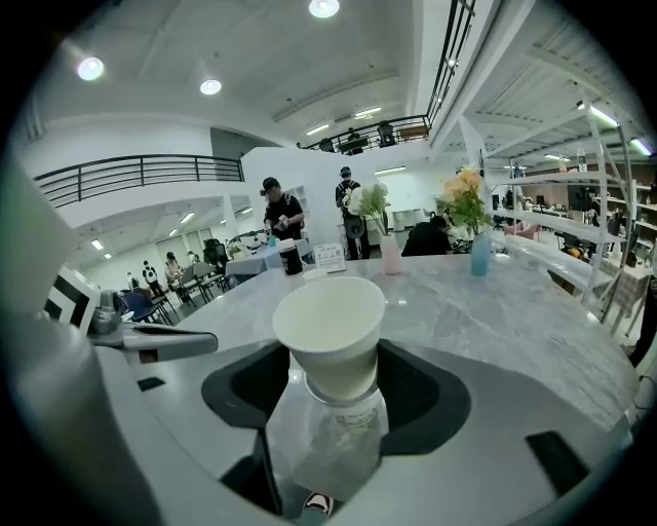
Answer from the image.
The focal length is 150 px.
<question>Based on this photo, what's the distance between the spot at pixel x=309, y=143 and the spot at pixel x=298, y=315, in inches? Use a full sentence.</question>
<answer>The spot at pixel x=298, y=315 lies at a distance from the spot at pixel x=309, y=143 of about 285.4 in.</answer>
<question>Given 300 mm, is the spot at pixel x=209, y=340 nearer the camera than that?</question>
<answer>yes</answer>
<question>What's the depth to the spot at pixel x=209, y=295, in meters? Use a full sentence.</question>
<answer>From where the picture was taken, the spot at pixel x=209, y=295 is about 2.909 m away.</answer>
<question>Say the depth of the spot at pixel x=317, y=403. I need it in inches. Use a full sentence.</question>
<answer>From where the picture was taken, the spot at pixel x=317, y=403 is about 6.5 in away.</answer>
